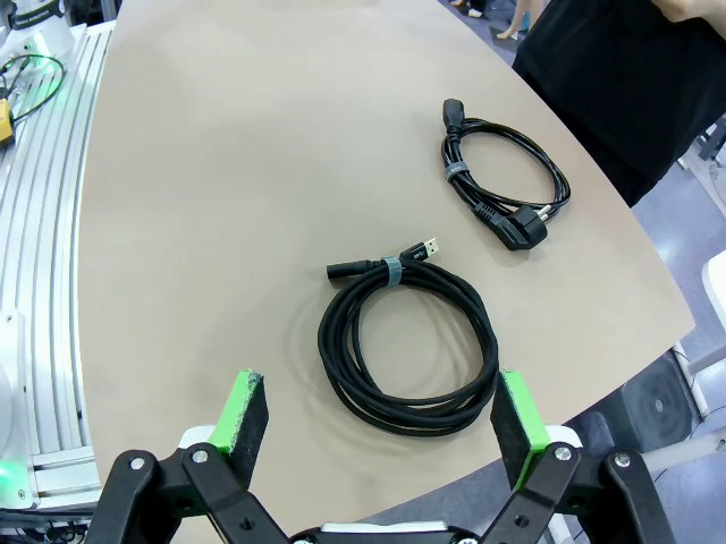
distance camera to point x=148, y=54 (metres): 0.448
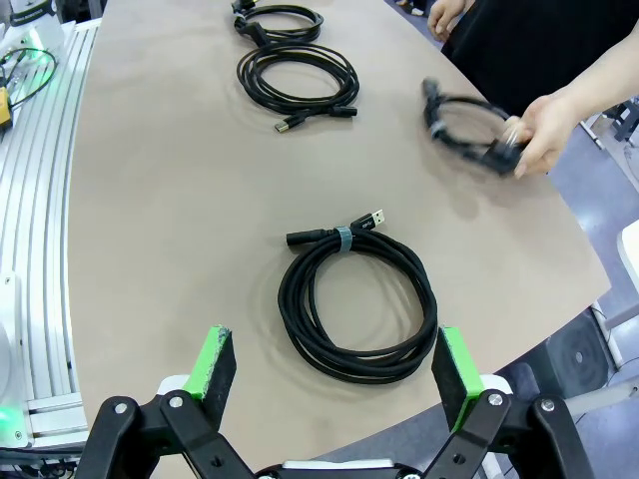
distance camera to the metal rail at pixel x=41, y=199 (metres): 0.455
